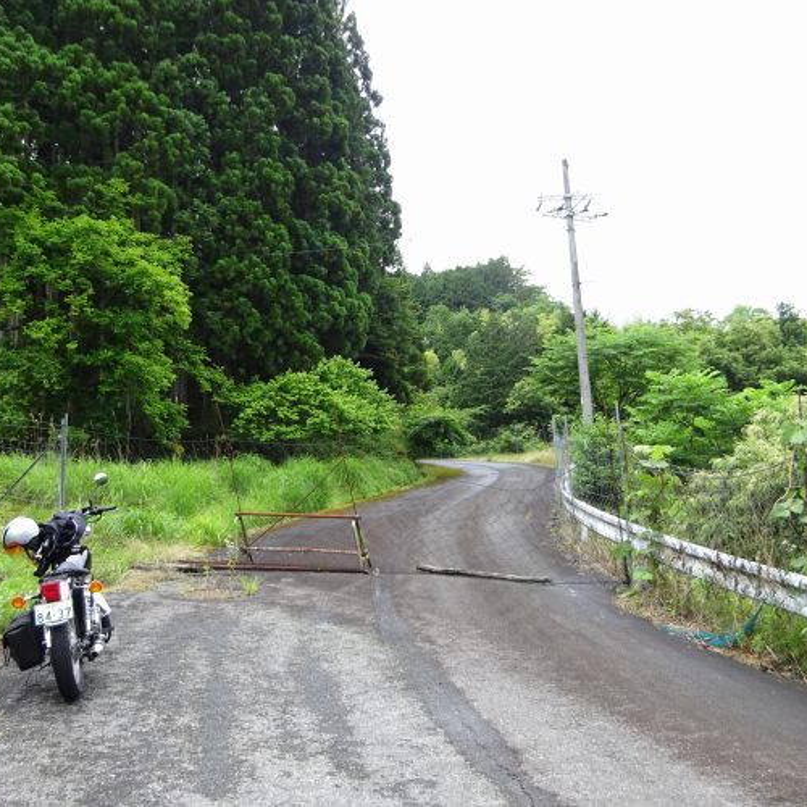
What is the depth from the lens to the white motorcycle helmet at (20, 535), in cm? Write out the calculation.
Opposite edges: (1, 533), (39, 533)
Actual size across the view ≈ 24.8 cm
Size in the image = 39 − 1 = 38 px
Focal length ≈ 730 px
Depth = focal length × actual size ÷ size in the image = 730 × 24.8 ÷ 38 = 476.4 cm
